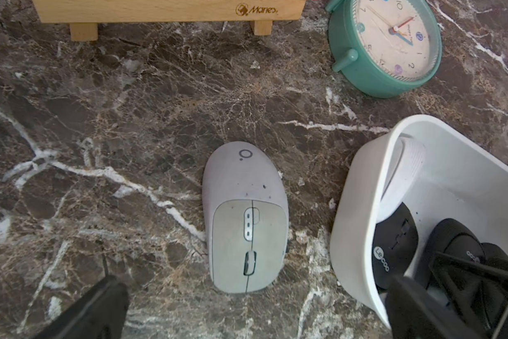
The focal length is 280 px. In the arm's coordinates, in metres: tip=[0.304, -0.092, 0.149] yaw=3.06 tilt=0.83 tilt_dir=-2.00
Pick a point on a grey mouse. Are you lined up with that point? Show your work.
Grey mouse: at (244, 198)
Going straight down, the gripper lands at: (197, 253)
Gap right in the picture ≈ 0.026 m
Gap up in the picture ≈ 0.036 m
Picture right, in the arm's axes = (cos(yaw), sin(yaw)) = (cos(3.06), sin(3.06)) = (-0.997, 0.082)
Picture up, in the arm's axes = (-sin(yaw), cos(yaw)) = (-0.082, -0.997)
Move = gap right * picture right + gap up * picture up = 0.026 * (-0.997, 0.082) + 0.036 * (-0.082, -0.997) = (-0.029, -0.034) m
Goal = tip + move = (0.304, -0.092) + (-0.029, -0.034) = (0.275, -0.126) m
Length of the move = sqrt((-0.029)^2 + (-0.034)^2) = 0.045 m
Lined up (within 0.02 m)? 0.045 >= 0.02, so no
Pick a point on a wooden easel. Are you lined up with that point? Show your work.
Wooden easel: at (77, 4)
Going straight down, the gripper lands at: (197, 253)
Gap right in the picture ≈ -0.092 m
Gap up in the picture ≈ 0.145 m
Picture right, in the arm's axes = (cos(yaw), sin(yaw)) = (cos(3.06), sin(3.06)) = (-0.997, 0.082)
Picture up, in the arm's axes = (-sin(yaw), cos(yaw)) = (-0.082, -0.997)
Move = gap right * picture right + gap up * picture up = -0.092 * (-0.997, 0.082) + 0.145 * (-0.082, -0.997) = (0.080, -0.152) m
Goal = tip + move = (0.304, -0.092) + (0.080, -0.152) = (0.384, -0.244) m
Length of the move = sqrt(0.080^2 + (-0.152)^2) = 0.172 m
Lined up (within 0.02 m)? 0.172 >= 0.02, so no
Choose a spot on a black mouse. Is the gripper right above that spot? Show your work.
Black mouse: at (395, 239)
Going straight down, the gripper lands at: (197, 253)
Gap right in the picture ≈ 0.166 m
Gap up in the picture ≈ 0.007 m
Picture right, in the arm's axes = (cos(yaw), sin(yaw)) = (cos(3.06), sin(3.06)) = (-0.997, 0.082)
Picture up, in the arm's axes = (-sin(yaw), cos(yaw)) = (-0.082, -0.997)
Move = gap right * picture right + gap up * picture up = 0.166 * (-0.997, 0.082) + 0.007 * (-0.082, -0.997) = (-0.166, 0.007) m
Goal = tip + move = (0.304, -0.092) + (-0.166, 0.007) = (0.138, -0.085) m
Length of the move = sqrt((-0.166)^2 + 0.007^2) = 0.166 m
Lined up (within 0.02 m)? 0.166 >= 0.02, so no
